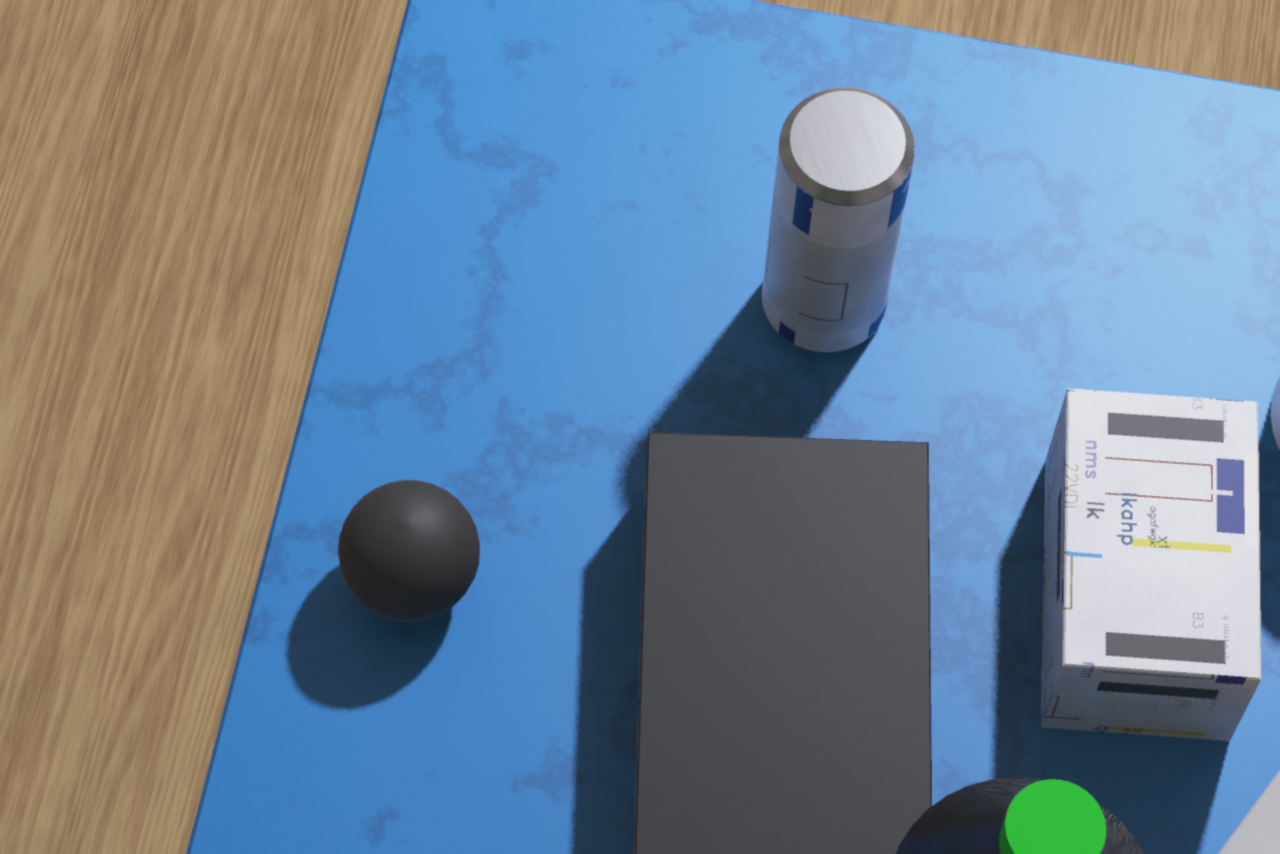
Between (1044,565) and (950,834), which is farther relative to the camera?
(1044,565)

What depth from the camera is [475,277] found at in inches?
56.15

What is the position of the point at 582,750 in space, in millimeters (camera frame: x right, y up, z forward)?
(-23, -129, 1335)

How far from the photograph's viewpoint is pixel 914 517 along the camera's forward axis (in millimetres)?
1323

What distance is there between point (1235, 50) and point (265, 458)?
77.6 centimetres

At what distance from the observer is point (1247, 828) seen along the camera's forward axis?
1275mm

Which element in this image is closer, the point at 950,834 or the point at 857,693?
the point at 950,834

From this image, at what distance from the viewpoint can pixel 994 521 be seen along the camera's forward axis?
1.382 m

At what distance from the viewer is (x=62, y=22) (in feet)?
8.084

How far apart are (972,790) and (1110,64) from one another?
0.499 metres

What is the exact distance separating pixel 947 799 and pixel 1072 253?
41.7 centimetres

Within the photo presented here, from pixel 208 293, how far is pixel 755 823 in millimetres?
1182

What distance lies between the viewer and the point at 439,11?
148.4 centimetres

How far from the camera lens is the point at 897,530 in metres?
1.320

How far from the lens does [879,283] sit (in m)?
1.370

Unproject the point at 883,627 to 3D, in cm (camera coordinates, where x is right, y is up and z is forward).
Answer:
(9.4, -7.8, 130.2)

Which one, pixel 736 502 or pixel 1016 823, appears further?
pixel 736 502

